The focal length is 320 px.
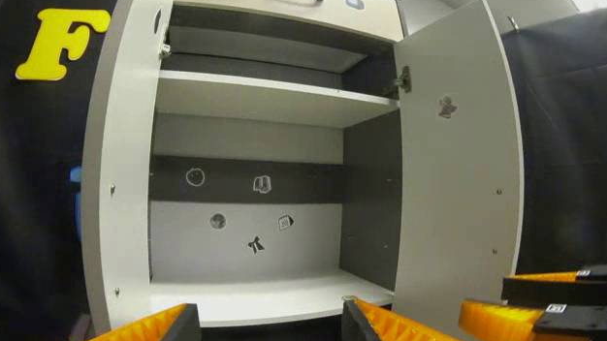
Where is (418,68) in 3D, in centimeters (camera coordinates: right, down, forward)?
(23.6, -22.9, 56.4)

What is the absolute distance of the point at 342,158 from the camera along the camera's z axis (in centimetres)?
85.6

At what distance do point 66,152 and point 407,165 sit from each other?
3.110ft

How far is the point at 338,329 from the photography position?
0.760 metres

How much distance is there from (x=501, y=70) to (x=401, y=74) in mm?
255

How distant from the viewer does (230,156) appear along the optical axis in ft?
2.446

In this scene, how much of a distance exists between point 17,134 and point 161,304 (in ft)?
2.480

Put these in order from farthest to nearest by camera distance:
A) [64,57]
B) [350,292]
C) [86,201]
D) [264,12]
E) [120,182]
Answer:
[64,57]
[350,292]
[264,12]
[120,182]
[86,201]

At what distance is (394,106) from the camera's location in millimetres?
629

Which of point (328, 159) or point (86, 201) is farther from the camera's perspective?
point (328, 159)

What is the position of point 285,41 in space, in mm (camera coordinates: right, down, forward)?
(-36, -341, 663)

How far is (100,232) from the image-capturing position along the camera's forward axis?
0.583 ft

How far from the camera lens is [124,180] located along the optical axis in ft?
0.851

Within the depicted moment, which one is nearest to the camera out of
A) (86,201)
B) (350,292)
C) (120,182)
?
(86,201)

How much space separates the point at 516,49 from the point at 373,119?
0.823 metres

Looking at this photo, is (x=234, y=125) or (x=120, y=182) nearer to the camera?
(x=120, y=182)

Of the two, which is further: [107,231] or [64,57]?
[64,57]

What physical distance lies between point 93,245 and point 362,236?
0.654m

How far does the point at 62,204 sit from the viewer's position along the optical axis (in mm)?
738

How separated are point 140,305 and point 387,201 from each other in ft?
1.734

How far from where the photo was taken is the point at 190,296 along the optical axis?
0.541 m

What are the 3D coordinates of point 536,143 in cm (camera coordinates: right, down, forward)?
(85.1, -9.7, 88.6)

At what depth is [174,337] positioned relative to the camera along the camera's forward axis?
11.1 cm
